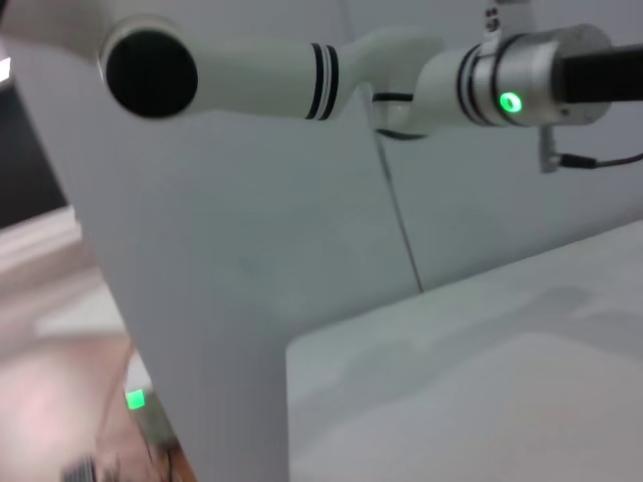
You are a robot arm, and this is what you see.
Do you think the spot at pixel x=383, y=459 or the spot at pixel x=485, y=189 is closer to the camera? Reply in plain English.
The spot at pixel x=383, y=459 is closer to the camera.
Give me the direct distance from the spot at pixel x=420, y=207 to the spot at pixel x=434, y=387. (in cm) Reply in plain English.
Around 32.3 cm, point to point.
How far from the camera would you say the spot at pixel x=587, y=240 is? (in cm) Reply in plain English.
I'd estimate 86.9 cm.
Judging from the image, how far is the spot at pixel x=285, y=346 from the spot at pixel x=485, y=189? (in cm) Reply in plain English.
About 37.0 cm, straight-line.
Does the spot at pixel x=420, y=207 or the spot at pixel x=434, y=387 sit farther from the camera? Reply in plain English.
The spot at pixel x=420, y=207, I'd say.
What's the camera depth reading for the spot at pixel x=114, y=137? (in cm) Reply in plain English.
It's 77.7 cm away.
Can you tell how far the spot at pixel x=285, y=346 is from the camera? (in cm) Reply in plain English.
Around 88.4 cm.
